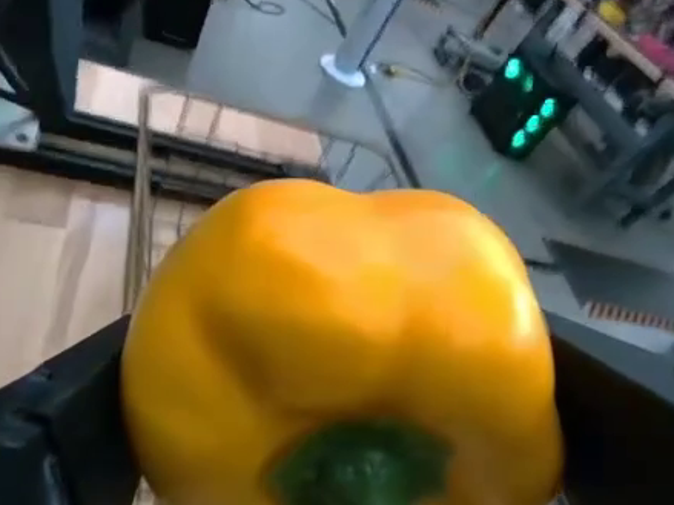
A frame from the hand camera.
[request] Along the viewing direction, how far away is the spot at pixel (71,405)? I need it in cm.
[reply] roughly 6.4 centimeters
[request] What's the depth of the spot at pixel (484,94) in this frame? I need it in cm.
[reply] roughly 323.8 centimeters
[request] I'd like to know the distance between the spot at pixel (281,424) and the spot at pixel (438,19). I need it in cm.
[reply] roughly 439.2 centimeters
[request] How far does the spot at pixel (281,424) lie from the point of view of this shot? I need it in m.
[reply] roughly 0.072 meters
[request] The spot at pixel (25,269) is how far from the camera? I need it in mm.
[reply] roughly 371 millimeters
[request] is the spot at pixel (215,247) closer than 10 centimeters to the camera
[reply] yes
